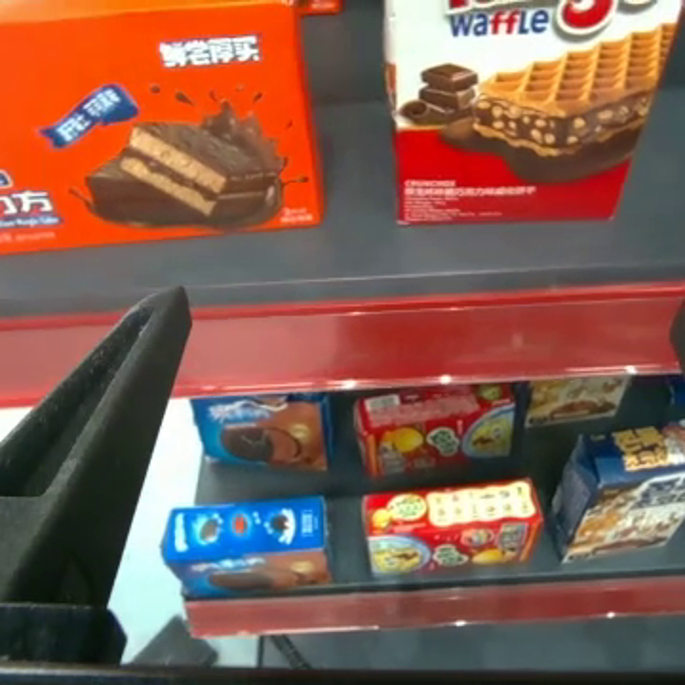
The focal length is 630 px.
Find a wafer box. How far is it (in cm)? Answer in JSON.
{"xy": [522, 77], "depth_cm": 21.6}
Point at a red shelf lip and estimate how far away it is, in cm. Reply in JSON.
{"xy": [567, 600], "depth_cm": 52.5}
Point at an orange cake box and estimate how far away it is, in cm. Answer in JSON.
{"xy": [58, 124], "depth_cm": 22.0}
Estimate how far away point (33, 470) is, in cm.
8.6
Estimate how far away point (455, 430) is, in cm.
54.6
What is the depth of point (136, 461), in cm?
10.2
